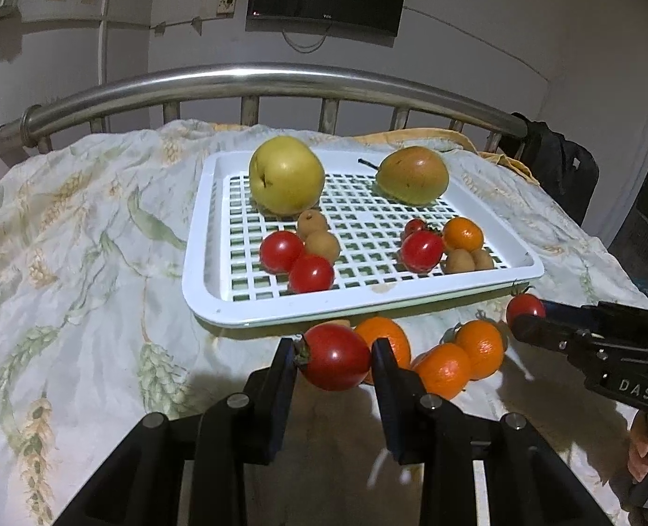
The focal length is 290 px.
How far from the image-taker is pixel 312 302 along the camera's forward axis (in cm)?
15.6

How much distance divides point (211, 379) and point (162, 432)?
91 mm

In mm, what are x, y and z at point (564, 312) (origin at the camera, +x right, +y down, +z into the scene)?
(165, 32, 145)

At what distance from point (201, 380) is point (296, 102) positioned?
1447 mm

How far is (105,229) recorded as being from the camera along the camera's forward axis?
0.22 metres

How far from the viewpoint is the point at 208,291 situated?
0.16 m

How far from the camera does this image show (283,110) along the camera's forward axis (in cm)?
130.3

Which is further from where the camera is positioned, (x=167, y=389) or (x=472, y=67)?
(x=472, y=67)

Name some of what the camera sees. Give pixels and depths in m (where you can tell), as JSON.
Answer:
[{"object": "white slotted tray", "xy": [206, 277], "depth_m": 0.169}, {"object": "yellow apple", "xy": [286, 173], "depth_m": 0.223}, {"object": "metal bed rail", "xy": [267, 78], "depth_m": 0.384}, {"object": "green-red pear", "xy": [413, 174], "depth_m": 0.285}, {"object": "bedspread", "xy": [79, 254]}, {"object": "red tomato", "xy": [336, 357], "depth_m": 0.107}]

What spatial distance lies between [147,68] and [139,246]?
1425mm

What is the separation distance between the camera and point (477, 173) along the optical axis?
0.46 meters

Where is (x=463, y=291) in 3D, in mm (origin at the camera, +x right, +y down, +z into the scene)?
(97, 20, 184)

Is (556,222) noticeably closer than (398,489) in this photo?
No

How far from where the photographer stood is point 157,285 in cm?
18.6

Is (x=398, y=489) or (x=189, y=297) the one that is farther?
(x=189, y=297)

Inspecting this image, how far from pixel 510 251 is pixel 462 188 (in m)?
0.12

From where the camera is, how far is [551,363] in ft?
0.58

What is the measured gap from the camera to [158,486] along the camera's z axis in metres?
0.04
